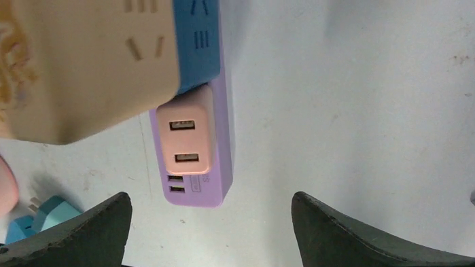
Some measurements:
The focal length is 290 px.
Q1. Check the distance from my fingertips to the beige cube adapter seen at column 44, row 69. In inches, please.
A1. About 3.8 inches

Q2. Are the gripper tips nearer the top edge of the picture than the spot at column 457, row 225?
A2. Yes

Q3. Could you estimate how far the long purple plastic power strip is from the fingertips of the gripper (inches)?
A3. About 2.6 inches

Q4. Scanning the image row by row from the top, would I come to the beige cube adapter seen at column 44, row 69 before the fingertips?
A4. Yes

